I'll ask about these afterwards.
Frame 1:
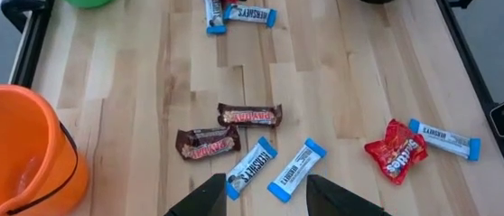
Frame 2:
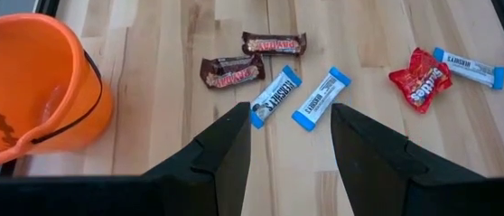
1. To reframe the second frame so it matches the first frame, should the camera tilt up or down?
up
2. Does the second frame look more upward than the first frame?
no
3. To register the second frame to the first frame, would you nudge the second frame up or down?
down
